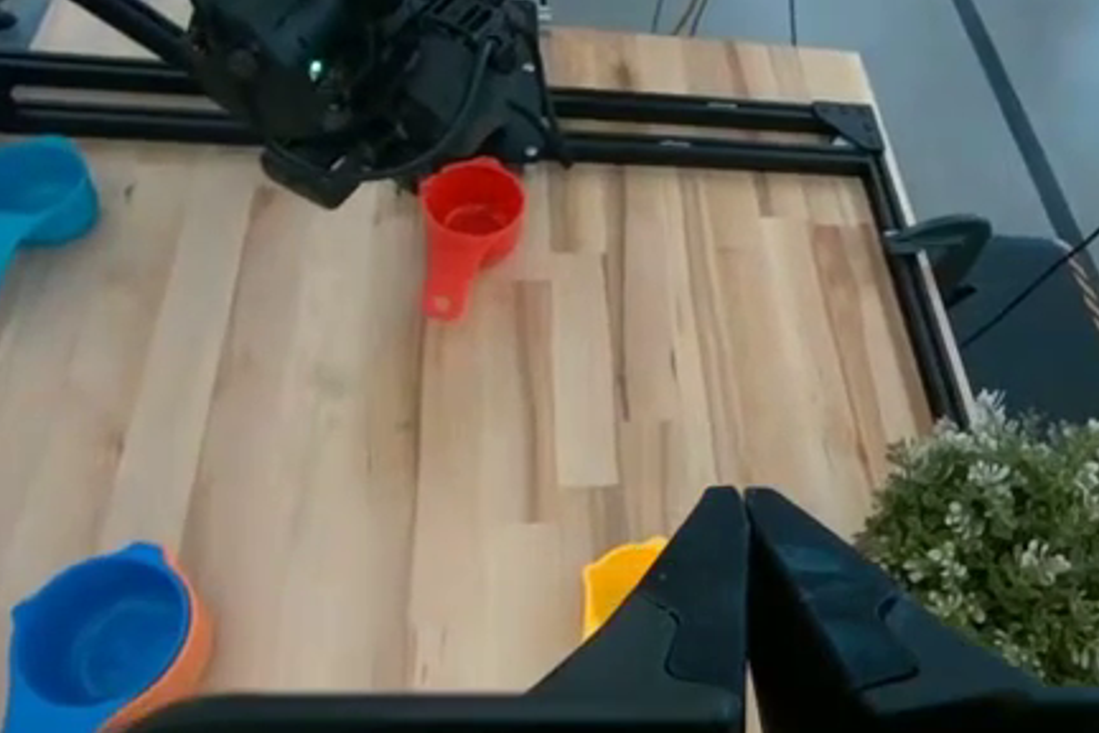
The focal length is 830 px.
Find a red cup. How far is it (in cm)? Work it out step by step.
Pixel: (469, 192)
Edge pixels: (426, 240), (518, 237)
Size in the image = sqrt((518 - 426)**2 + (240 - 237)**2) = 92 px
Physical size ~ 6.7 cm
Distance from the camera = focal length * physical size / size in the image = 830 * 6.7 / 92 = 60.4 cm
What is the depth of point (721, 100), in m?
0.781
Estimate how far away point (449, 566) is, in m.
0.526
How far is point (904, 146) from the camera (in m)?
2.180
